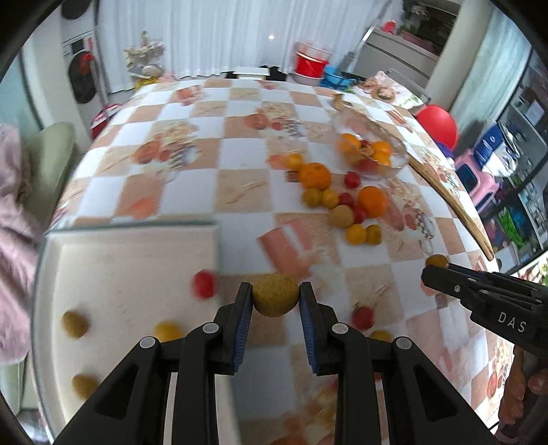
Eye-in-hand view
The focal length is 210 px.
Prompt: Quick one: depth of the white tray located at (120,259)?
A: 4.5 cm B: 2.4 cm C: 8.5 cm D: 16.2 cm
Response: D: 16.2 cm

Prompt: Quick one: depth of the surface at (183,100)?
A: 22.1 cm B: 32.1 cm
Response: B: 32.1 cm

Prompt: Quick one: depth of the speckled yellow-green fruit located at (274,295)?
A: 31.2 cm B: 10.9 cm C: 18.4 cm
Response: B: 10.9 cm

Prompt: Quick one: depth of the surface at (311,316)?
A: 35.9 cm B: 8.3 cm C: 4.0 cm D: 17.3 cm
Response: B: 8.3 cm

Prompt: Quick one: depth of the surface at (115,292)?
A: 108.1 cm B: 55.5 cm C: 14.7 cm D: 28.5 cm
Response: C: 14.7 cm

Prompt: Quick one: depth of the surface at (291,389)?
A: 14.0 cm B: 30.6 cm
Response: A: 14.0 cm

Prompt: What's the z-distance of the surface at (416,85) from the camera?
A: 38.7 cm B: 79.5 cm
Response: B: 79.5 cm

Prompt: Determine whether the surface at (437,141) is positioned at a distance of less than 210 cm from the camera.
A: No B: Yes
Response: B: Yes

